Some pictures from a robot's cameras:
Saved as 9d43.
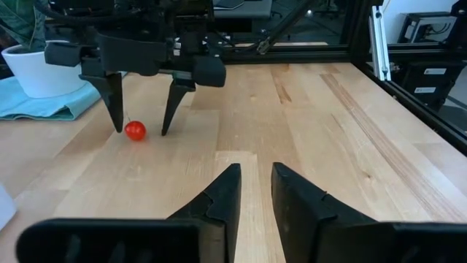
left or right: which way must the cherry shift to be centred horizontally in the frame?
right

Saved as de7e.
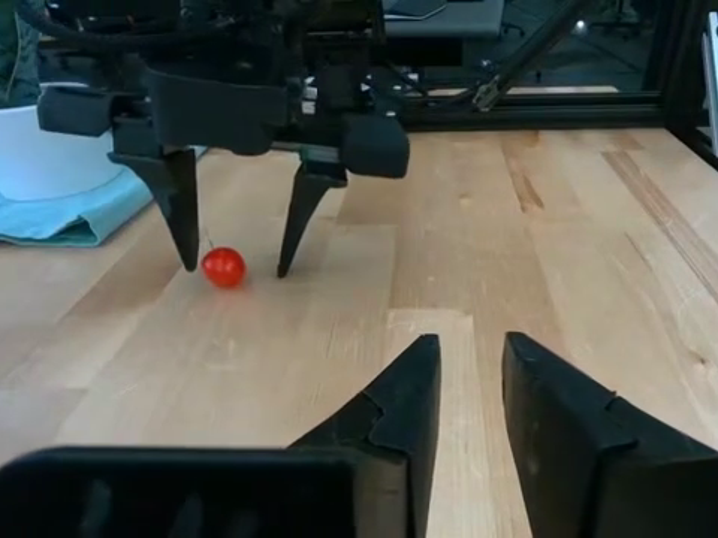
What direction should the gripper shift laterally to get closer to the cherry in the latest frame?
left

